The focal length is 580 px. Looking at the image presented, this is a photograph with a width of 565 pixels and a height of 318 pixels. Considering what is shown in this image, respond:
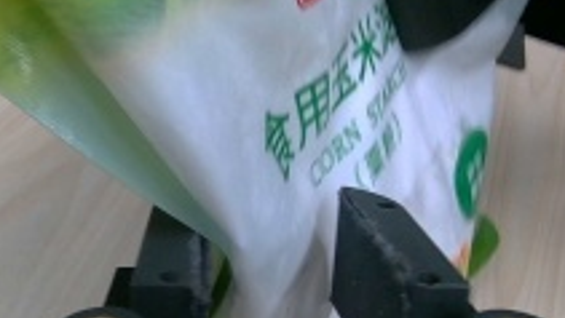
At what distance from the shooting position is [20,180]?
8.25 inches

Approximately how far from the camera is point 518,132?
0.951 feet

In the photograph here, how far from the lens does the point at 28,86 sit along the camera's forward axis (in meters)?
0.083

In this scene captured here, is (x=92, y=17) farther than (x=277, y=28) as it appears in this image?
No

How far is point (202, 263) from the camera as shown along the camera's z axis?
0.081 m

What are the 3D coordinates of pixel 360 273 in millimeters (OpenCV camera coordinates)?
(12, 18, 89)

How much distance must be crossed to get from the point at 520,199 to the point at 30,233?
0.201 m

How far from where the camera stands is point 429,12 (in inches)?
4.95

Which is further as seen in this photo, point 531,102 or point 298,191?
point 531,102

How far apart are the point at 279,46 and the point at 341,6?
0.69 inches

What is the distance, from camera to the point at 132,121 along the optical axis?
0.074 metres

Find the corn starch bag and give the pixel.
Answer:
[325, 121]

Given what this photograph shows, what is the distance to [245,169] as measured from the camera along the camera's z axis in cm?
8.3

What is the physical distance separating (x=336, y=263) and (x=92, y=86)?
49mm

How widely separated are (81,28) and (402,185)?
0.258 ft

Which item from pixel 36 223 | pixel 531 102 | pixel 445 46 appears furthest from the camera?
pixel 531 102

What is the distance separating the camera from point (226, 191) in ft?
0.265

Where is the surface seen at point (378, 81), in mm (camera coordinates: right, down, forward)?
(20, -16, 127)
